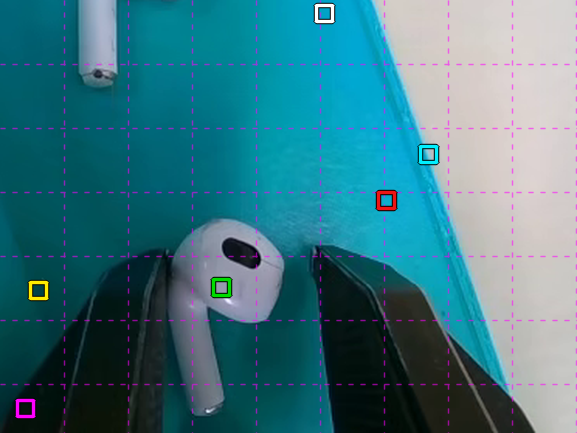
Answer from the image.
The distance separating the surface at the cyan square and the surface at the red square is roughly 13 mm.
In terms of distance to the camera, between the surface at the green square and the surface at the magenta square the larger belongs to the surface at the green square.
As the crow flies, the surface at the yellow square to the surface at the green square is 32 mm.
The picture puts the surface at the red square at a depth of 112 mm.
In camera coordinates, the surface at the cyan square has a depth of 116 mm.
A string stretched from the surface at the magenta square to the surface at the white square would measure 84 mm.
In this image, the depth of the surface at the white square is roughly 112 mm.
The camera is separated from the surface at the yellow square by 97 mm.
